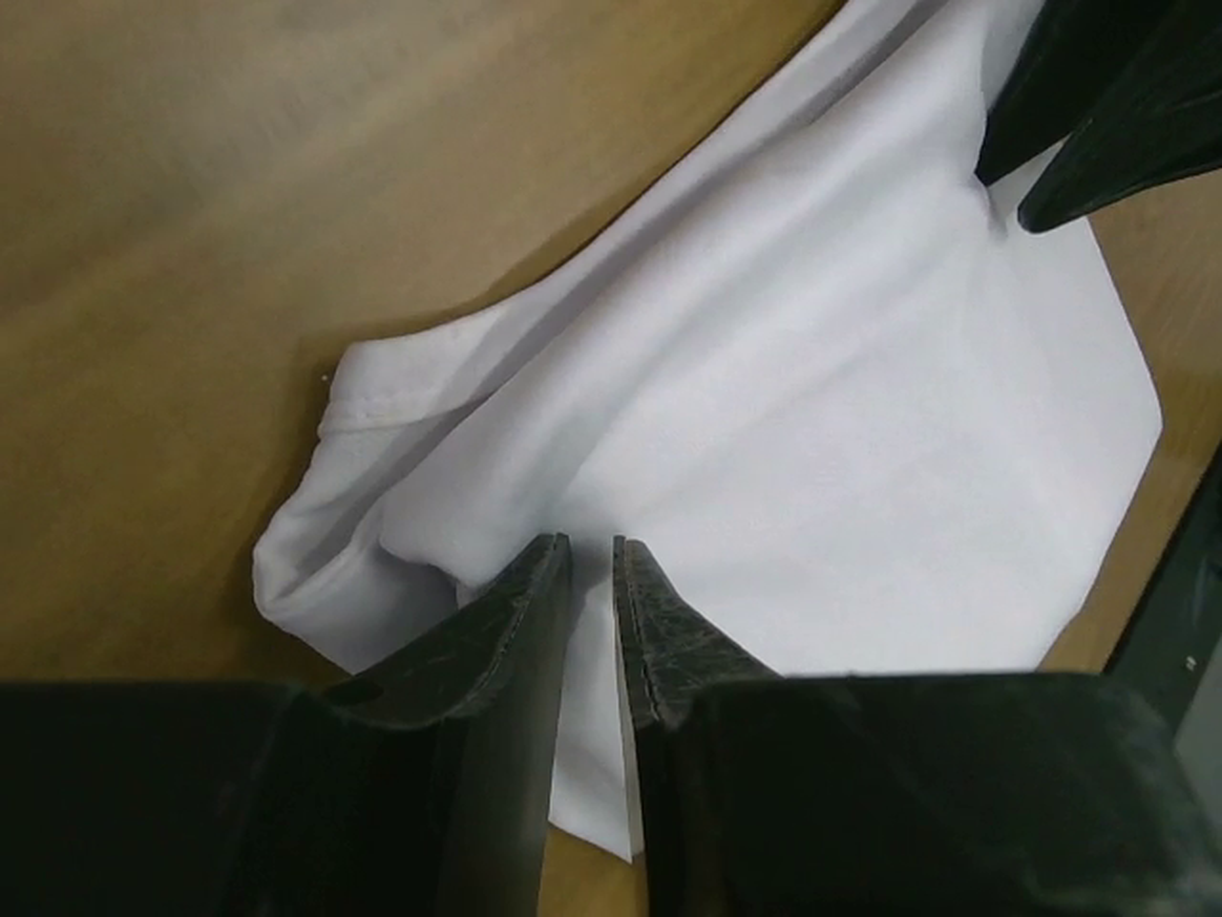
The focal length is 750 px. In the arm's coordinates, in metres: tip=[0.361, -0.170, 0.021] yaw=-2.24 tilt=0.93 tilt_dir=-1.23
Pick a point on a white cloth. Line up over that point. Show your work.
White cloth: pixel (863, 405)
Going straight down, the gripper lands at: (563, 541)
Error right in the picture ~ 0.098 m
Error up in the picture ~ 0.024 m
Picture right, in the arm's axes = (cos(yaw), sin(yaw)) = (cos(-2.24), sin(-2.24)) = (-0.620, -0.784)
Picture up, in the arm's axes = (-sin(yaw), cos(yaw)) = (0.784, -0.620)
Move = error right * picture right + error up * picture up = 0.098 * (-0.620, -0.784) + 0.024 * (0.784, -0.620) = (-0.042, -0.092) m
Goal = tip + move = (0.361, -0.170) + (-0.042, -0.092) = (0.319, -0.262) m
Length of the move = sqrt((-0.042)**2 + (-0.092)**2) = 0.101 m
Lined up already (within 0.02 m)? 0.101 >= 0.02, so no
